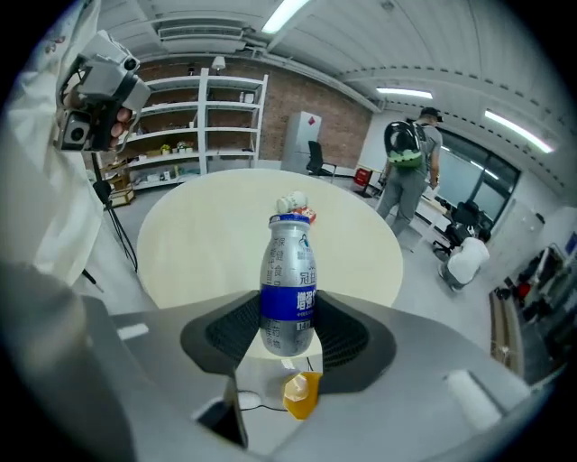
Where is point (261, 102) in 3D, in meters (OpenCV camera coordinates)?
(-0.462, -2.096, 1.808)

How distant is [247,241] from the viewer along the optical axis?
332 millimetres

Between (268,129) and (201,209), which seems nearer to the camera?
(201,209)

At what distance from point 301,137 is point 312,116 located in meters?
0.499

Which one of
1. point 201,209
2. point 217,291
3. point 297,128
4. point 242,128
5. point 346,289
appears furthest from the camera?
point 297,128

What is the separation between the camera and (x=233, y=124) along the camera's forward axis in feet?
7.601

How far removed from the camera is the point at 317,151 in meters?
2.255

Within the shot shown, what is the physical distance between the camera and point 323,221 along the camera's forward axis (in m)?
0.466

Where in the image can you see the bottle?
[288,261]

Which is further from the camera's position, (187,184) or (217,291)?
(187,184)

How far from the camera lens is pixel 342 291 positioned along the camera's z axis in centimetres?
25.5

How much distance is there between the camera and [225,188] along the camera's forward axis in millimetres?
565

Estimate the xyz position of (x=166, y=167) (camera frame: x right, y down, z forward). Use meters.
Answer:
(-2.541, -1.239, 2.147)

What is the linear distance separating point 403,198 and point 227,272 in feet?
5.720

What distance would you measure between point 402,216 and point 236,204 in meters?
1.733

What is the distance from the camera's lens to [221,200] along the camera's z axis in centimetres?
47.3

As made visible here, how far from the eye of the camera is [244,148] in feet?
8.963

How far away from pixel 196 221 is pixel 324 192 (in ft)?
1.968
